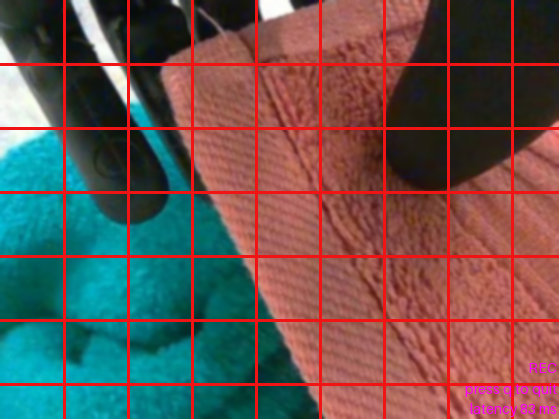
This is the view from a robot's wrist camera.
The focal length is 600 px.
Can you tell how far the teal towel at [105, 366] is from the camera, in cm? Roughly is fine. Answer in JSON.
{"estimate_cm": 17}
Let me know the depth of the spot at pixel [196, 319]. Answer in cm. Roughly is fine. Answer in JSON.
{"estimate_cm": 17}
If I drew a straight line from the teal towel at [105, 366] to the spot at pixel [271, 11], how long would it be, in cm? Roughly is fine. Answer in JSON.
{"estimate_cm": 47}
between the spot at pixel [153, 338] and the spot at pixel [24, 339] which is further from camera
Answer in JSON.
{"estimate": "spot at pixel [24, 339]"}
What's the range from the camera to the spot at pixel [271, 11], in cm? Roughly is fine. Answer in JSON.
{"estimate_cm": 57}
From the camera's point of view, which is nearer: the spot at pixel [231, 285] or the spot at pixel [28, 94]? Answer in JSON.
{"estimate": "spot at pixel [231, 285]"}
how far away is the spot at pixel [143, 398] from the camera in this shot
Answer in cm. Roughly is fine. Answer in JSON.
{"estimate_cm": 16}
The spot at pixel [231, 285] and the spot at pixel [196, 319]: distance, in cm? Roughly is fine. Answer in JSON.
{"estimate_cm": 2}
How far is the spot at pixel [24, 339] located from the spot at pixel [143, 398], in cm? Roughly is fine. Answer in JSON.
{"estimate_cm": 8}
